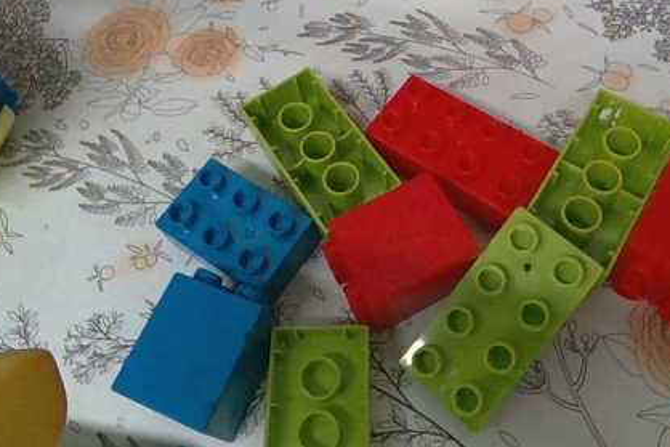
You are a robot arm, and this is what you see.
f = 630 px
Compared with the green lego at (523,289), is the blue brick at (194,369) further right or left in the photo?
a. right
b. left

b. left

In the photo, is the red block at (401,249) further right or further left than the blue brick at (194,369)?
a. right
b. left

a. right

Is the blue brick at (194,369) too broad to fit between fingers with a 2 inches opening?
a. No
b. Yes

a. No

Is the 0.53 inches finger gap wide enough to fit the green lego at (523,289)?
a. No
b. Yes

a. No

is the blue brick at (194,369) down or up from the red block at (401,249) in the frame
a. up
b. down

b. down

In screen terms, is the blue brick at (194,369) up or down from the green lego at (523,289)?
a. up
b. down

b. down

